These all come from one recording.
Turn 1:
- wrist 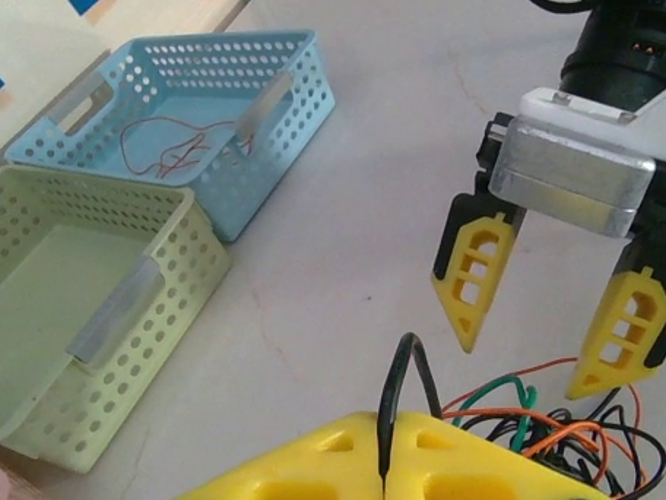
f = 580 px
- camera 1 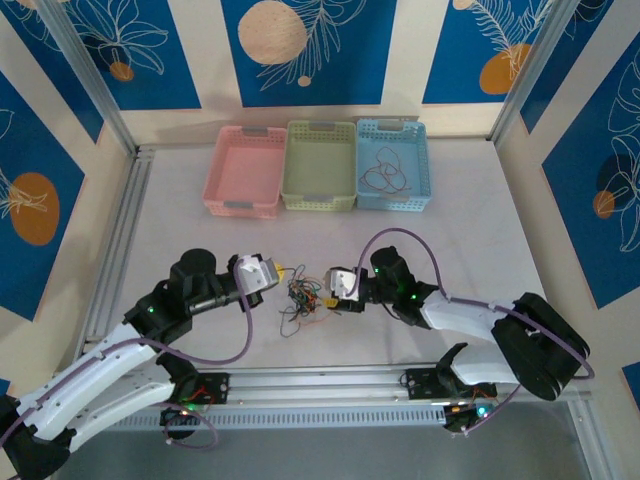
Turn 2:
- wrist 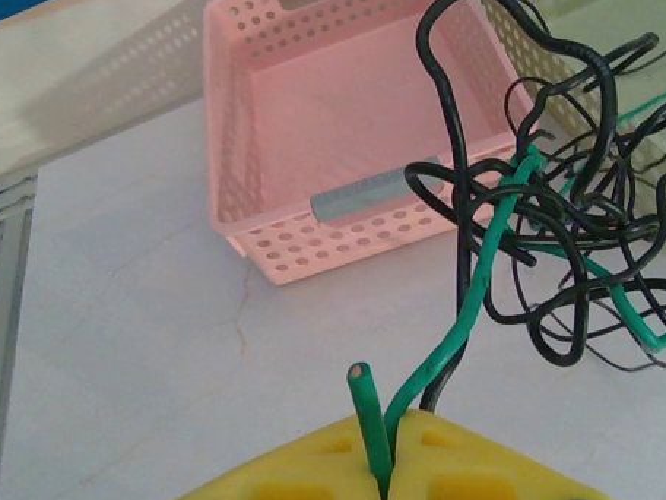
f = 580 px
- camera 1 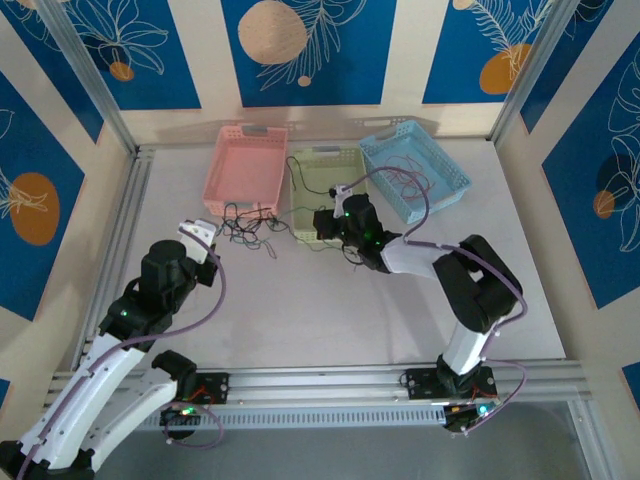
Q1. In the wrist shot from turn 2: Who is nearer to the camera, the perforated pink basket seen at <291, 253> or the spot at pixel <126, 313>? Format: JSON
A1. {"answer": "perforated pink basket seen at <291, 253>"}

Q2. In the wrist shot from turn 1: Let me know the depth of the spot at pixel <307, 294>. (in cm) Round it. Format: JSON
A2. {"answer_cm": 44}

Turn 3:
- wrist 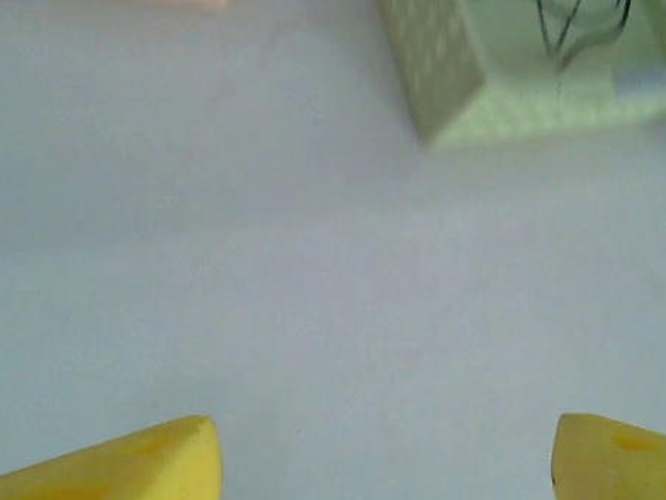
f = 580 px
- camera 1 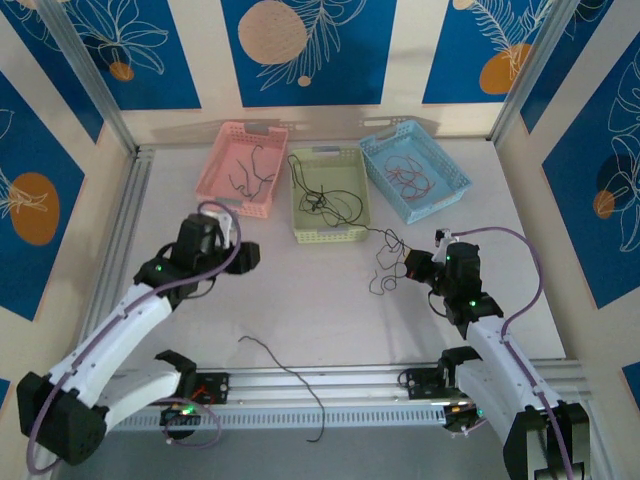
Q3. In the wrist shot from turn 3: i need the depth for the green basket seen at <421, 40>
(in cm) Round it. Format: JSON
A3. {"answer_cm": 27}

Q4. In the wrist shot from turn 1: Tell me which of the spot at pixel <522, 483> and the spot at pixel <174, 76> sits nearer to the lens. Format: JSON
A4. {"answer": "spot at pixel <522, 483>"}

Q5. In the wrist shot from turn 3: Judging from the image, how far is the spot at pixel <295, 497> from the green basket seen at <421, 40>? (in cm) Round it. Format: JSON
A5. {"answer_cm": 21}

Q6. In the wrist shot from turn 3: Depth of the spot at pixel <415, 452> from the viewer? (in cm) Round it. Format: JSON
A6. {"answer_cm": 26}

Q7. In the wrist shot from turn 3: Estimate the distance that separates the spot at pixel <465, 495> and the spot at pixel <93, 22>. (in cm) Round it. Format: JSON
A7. {"answer_cm": 28}

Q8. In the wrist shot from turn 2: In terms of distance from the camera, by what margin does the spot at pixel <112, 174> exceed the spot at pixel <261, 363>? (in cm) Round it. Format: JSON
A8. {"answer_cm": 17}

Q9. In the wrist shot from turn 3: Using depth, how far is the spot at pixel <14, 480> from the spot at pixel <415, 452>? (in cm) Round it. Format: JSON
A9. {"answer_cm": 21}

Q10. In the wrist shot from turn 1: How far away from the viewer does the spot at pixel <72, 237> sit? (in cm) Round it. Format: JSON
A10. {"answer_cm": 61}

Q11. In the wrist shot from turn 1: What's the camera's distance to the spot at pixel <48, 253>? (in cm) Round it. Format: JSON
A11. {"answer_cm": 61}

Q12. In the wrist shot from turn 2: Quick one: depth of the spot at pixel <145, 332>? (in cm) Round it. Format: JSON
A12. {"answer_cm": 44}

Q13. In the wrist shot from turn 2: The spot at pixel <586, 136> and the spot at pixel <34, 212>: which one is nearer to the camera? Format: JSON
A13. {"answer": "spot at pixel <586, 136>"}

